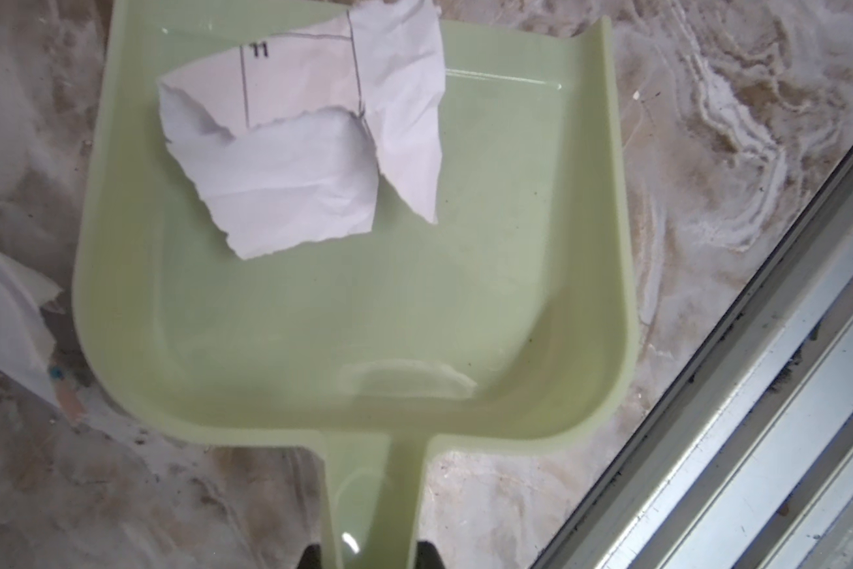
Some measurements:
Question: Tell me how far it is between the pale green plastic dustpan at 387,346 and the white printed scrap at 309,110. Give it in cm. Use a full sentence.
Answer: From the pale green plastic dustpan at 387,346 to the white printed scrap at 309,110 it is 5.8 centimeters.

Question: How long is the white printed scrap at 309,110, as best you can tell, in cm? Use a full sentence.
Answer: The estimated length of the white printed scrap at 309,110 is 6.3 centimeters.

